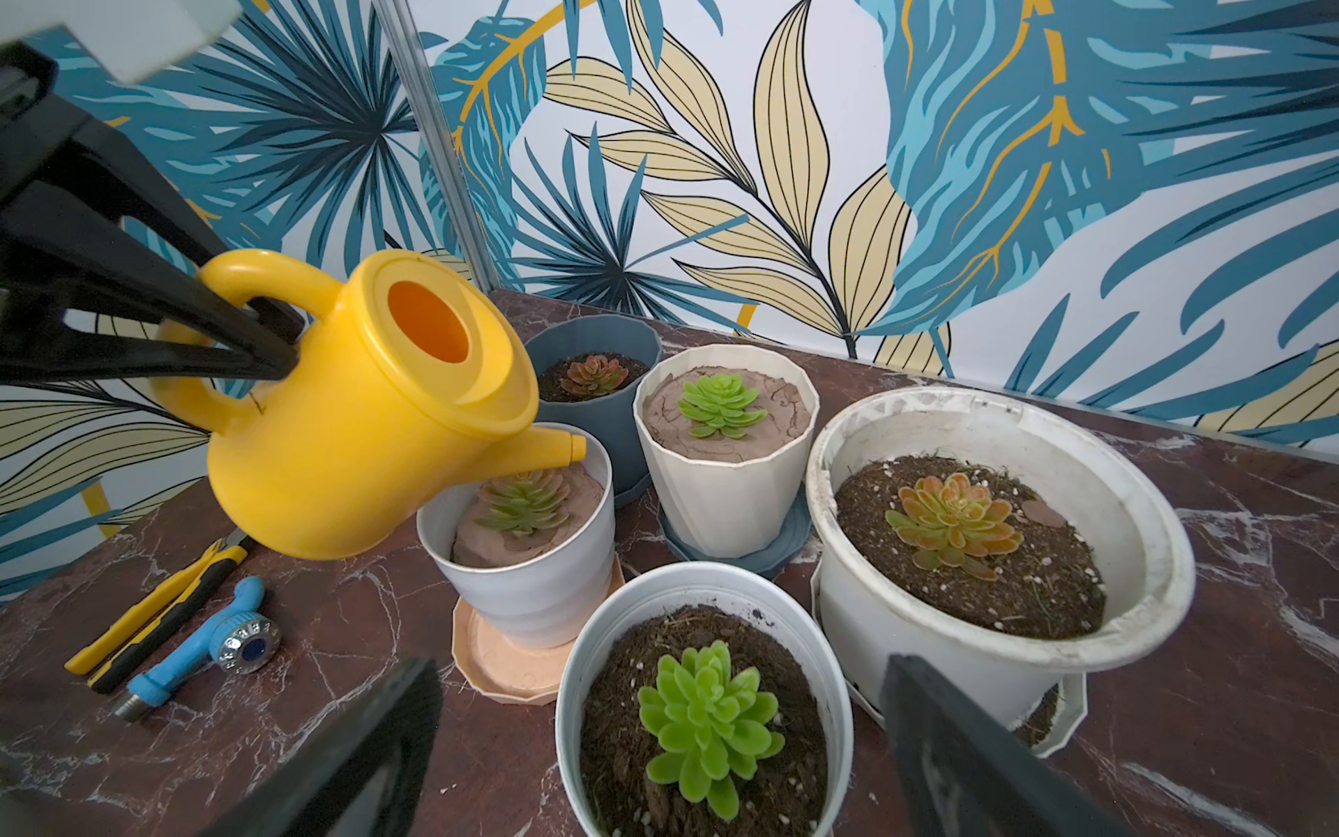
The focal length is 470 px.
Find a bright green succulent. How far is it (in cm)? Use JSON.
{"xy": [713, 402], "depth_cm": 35.2}
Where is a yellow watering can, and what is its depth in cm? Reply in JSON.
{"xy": [402, 408], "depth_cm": 18.4}
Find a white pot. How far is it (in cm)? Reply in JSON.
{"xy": [983, 428], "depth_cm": 30.1}
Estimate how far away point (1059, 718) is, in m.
0.282
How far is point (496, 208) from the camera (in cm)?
79.6
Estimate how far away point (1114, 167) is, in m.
0.401
